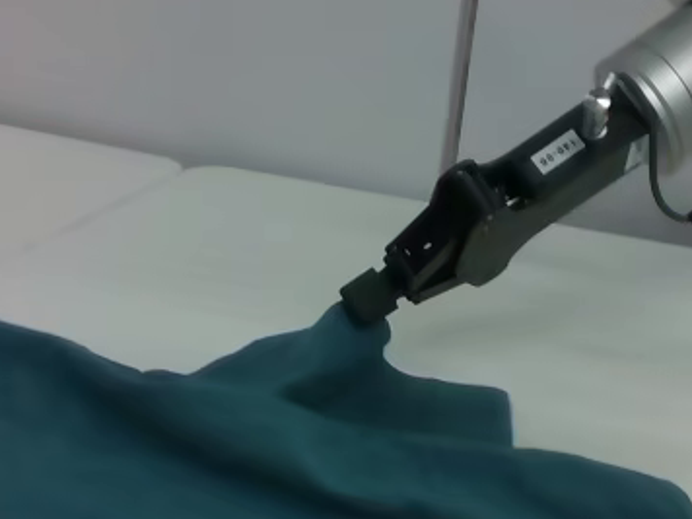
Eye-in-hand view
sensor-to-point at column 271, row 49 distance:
0.835 metres.
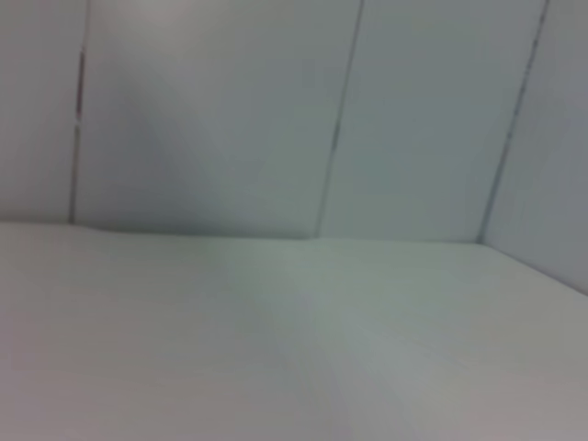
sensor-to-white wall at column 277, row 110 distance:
0.883 metres.
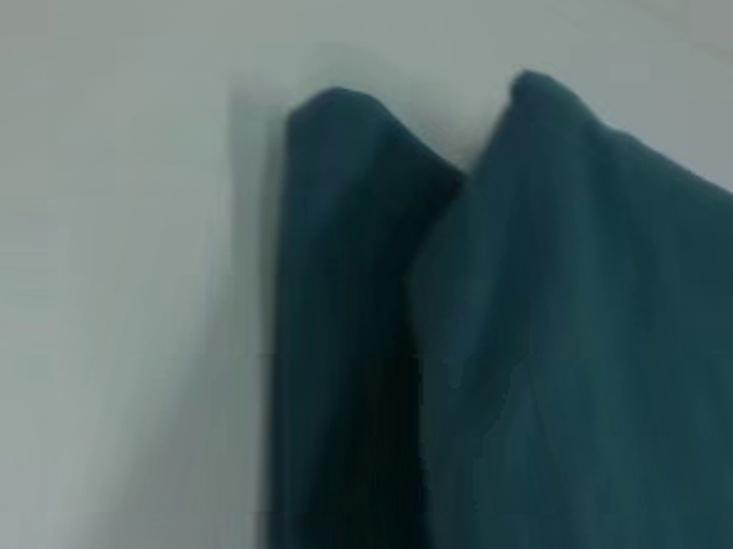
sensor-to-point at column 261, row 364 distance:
0.280 metres.
